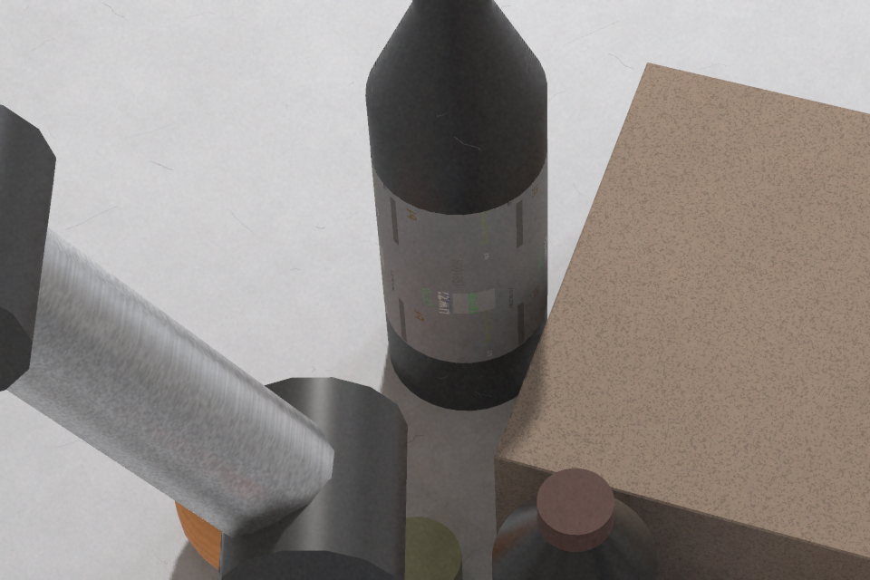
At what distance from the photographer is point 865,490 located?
1011 mm

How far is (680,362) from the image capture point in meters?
1.052

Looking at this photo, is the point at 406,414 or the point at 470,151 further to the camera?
the point at 406,414

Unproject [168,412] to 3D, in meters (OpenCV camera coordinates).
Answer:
(-0.088, 0.040, 0.799)

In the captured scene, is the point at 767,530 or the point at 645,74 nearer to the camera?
the point at 767,530

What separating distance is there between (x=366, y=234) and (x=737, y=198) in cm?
19.9

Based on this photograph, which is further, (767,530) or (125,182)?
(125,182)

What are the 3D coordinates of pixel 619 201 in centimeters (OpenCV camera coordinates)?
(8.4, -4.0, 110.6)

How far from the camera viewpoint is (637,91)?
45.03 inches

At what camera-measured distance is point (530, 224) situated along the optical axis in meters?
1.048

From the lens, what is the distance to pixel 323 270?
3.910 feet

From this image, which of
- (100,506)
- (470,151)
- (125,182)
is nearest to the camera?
(470,151)

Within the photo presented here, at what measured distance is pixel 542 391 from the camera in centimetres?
104.7

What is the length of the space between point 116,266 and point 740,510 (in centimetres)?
35.7

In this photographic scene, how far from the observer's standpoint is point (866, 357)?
1.050m

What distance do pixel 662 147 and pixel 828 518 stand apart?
208mm

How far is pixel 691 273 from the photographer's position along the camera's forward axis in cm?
108.1

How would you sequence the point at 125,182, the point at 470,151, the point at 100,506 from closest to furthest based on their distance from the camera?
the point at 470,151 → the point at 100,506 → the point at 125,182

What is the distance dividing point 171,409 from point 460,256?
0.878ft

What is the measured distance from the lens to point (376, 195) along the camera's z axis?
105.1cm

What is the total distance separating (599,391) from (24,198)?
36.4 cm

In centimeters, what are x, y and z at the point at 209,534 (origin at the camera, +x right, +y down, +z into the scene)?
(-9.7, 10.5, 104.3)

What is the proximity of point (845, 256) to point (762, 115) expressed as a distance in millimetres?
88
